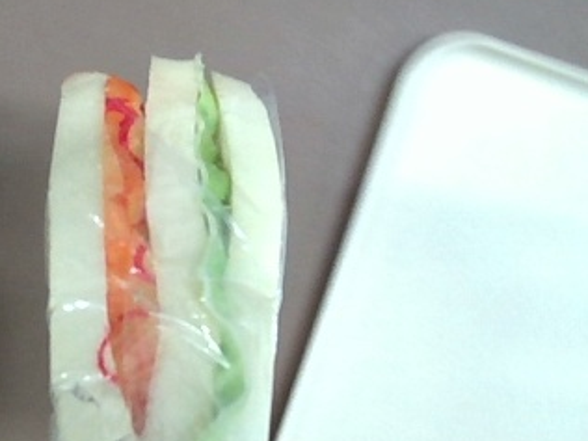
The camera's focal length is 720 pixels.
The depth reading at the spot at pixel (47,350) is 359 mm.
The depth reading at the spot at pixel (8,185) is 343 mm.
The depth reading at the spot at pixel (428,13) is 362 mm.
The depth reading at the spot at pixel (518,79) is 372 mm.
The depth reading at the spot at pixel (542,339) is 396 mm.
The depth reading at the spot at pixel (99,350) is 112 mm.
